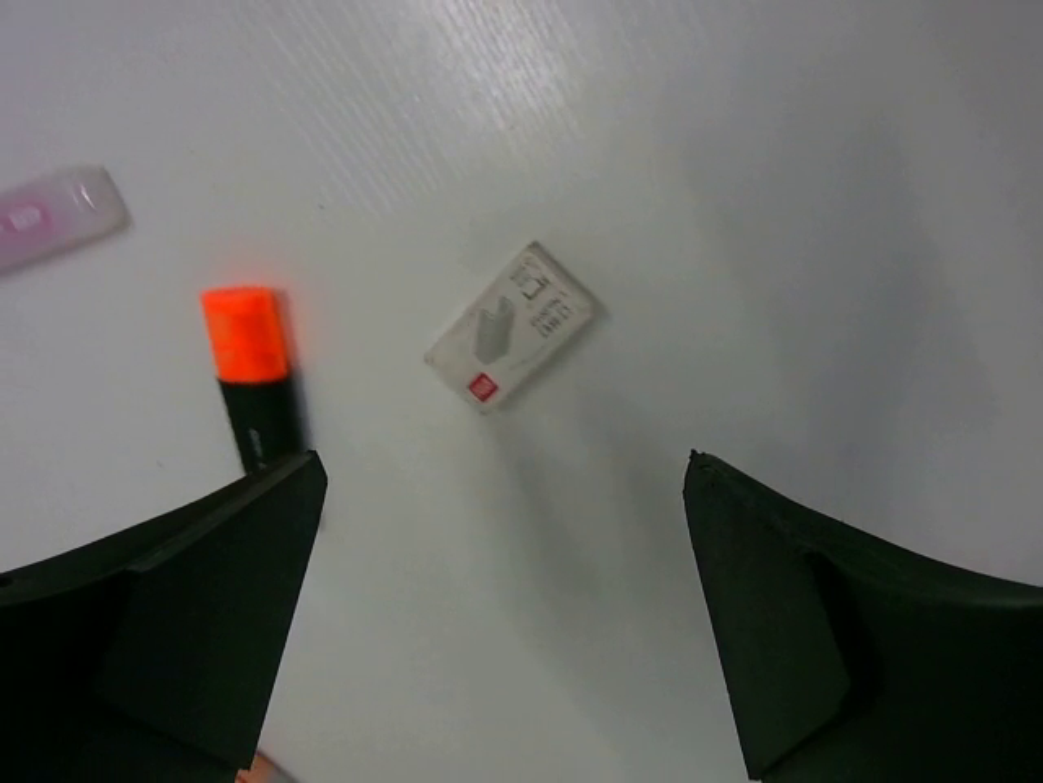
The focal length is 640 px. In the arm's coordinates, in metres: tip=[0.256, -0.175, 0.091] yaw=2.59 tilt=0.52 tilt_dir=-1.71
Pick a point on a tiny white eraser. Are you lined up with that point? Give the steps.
Tiny white eraser: at (510, 327)
Going straight down, the gripper lands at: (560, 352)
Error right in the image ≈ -0.015 m
Error up in the image ≈ 0.012 m
Image right, in the arm's axes = (cos(yaw), sin(yaw)) = (cos(2.59), sin(2.59)) = (-0.852, 0.524)
Image up, in the arm's axes = (-sin(yaw), cos(yaw)) = (-0.524, -0.852)
Move = error right × image right + error up × image up = -0.015 × (-0.852, 0.524) + 0.012 × (-0.524, -0.852) = (0.006, -0.018) m
Goal = tip + move = (0.256, -0.175) + (0.006, -0.018) = (0.262, -0.193) m
Distance to move = √(0.006² + (-0.018)²) = 0.019 m
Lined up (within 0.02 m)? 0.019 < 0.02, so yes
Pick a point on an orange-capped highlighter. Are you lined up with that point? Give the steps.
Orange-capped highlighter: at (253, 376)
Going straight down, the gripper lands at: (560, 352)
Error right in the image ≈ -0.111 m
Error up in the image ≈ -0.009 m
Image right, in the arm's axes = (cos(yaw), sin(yaw)) = (cos(2.59), sin(2.59)) = (-0.852, 0.524)
Image up, in the arm's axes = (-sin(yaw), cos(yaw)) = (-0.524, -0.852)
Move = error right × image right + error up × image up = -0.111 × (-0.852, 0.524) + (-0.009) × (-0.524, -0.852) = (0.099, -0.050) m
Goal = tip + move = (0.256, -0.175) + (0.099, -0.050) = (0.355, -0.225) m
Distance to move = √(0.099² + (-0.050)²) = 0.111 m
Lined up (within 0.02 m)? 0.111 ≥ 0.02, so no
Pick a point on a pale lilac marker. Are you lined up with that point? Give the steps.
Pale lilac marker: at (57, 221)
Going straight down, the gripper lands at: (560, 352)
Error right in the image ≈ -0.183 m
Error up in the image ≈ 0.044 m
Image right, in the arm's axes = (cos(yaw), sin(yaw)) = (cos(2.59), sin(2.59)) = (-0.852, 0.524)
Image up, in the arm's axes = (-sin(yaw), cos(yaw)) = (-0.524, -0.852)
Move = error right × image right + error up × image up = -0.183 × (-0.852, 0.524) + 0.044 × (-0.524, -0.852) = (0.133, -0.133) m
Goal = tip + move = (0.256, -0.175) + (0.133, -0.133) = (0.389, -0.308) m
Distance to move = √(0.133² + (-0.133)²) = 0.188 m
Lined up (within 0.02 m)? 0.188 ≥ 0.02, so no
